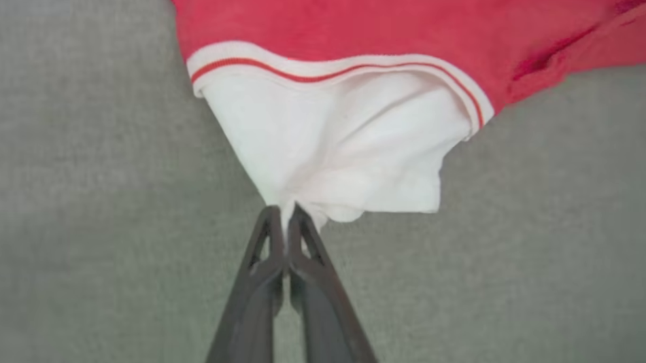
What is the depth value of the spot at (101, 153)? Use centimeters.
around 16.7 centimeters
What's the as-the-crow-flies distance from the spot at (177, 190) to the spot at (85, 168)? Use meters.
around 0.051 meters
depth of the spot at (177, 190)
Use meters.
around 0.172 meters
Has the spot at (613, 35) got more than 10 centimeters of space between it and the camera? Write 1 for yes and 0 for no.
1
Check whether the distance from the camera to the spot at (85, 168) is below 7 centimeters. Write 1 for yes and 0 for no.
0
